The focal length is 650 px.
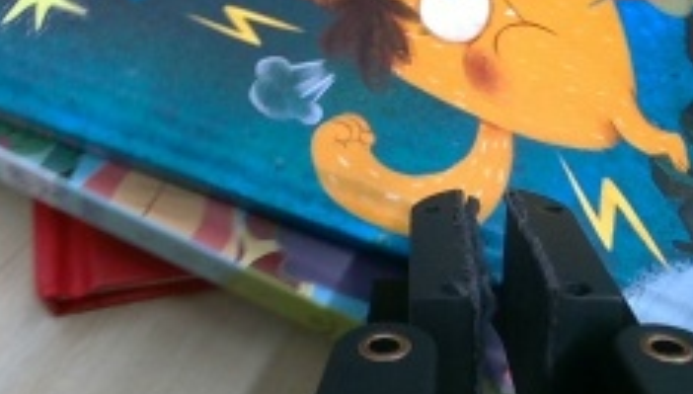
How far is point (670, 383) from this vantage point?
0.190ft

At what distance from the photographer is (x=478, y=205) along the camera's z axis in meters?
0.111

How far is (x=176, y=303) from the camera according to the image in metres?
0.142

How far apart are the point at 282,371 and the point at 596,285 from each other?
8.2cm

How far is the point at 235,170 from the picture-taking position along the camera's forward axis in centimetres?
10.3

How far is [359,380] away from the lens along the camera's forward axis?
0.205ft

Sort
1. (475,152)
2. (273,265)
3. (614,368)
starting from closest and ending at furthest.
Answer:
(614,368) < (273,265) < (475,152)

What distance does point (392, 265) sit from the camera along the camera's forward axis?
103 millimetres

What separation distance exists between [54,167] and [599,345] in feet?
0.267

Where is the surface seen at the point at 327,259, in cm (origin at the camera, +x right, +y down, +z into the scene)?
(-0.3, 1.0, 10.2)

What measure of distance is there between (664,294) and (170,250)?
8.5 cm

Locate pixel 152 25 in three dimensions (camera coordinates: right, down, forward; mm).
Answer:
(-33, -30, 117)

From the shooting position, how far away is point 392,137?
11.7cm

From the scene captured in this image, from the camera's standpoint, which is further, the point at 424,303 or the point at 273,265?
the point at 273,265

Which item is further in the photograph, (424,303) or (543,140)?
(543,140)

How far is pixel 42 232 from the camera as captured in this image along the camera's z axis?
135 millimetres

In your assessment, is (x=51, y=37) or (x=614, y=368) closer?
(x=614, y=368)

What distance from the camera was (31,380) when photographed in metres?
0.130

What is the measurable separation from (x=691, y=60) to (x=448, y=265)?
0.390 ft

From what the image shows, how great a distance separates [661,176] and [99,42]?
11.2 cm

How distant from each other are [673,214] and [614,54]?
0.049 meters

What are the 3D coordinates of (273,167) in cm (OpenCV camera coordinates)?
(-1.1, -0.5, 10.5)

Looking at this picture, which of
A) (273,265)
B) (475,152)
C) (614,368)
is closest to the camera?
(614,368)
